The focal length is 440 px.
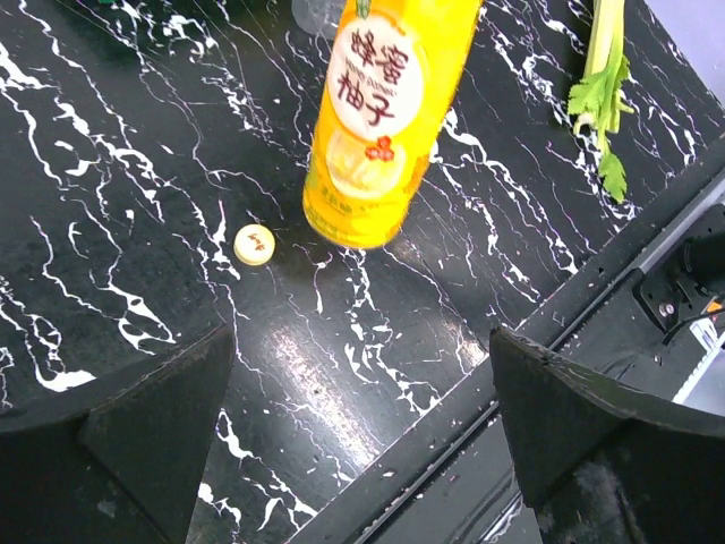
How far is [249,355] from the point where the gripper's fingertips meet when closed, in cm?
20.0

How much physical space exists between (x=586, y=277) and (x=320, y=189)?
0.33m

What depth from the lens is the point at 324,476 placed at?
1.065 feet

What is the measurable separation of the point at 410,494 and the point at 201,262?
0.792ft

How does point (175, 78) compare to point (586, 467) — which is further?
point (175, 78)

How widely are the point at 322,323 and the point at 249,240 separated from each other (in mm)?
85

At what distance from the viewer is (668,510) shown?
0.06 meters

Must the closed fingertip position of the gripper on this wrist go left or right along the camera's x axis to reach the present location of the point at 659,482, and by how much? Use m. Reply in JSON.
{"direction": "right", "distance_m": 0.045}

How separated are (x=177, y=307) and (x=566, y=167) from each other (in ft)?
1.35

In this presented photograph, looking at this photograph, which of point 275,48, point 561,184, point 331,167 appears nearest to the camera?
point 331,167

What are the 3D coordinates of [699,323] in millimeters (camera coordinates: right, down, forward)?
(370, 52, 482)

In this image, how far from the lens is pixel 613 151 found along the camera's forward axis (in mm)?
504

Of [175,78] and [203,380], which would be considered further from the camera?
[175,78]

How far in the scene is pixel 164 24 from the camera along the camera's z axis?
36.5 cm

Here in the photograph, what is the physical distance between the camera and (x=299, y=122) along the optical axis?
0.38 metres

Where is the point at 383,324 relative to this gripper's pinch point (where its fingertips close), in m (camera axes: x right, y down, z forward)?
(0.018, 0.021, 0.217)

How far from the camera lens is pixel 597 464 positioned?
0.08 meters

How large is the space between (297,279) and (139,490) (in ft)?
0.87

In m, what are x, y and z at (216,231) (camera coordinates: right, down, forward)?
(-0.113, -0.034, 0.340)

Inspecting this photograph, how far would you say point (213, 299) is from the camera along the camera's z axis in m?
0.33

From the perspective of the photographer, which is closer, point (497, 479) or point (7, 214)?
point (7, 214)

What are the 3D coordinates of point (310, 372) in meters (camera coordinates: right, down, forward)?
(-0.041, 0.074, 0.339)

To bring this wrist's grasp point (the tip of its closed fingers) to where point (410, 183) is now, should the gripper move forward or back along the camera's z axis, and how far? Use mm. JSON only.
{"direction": "forward", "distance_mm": 97}

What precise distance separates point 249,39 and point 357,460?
36.7 centimetres

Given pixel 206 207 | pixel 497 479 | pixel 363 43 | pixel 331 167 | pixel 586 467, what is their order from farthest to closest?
1. pixel 497 479
2. pixel 206 207
3. pixel 331 167
4. pixel 363 43
5. pixel 586 467

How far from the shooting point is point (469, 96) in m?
0.45

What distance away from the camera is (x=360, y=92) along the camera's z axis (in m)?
0.21
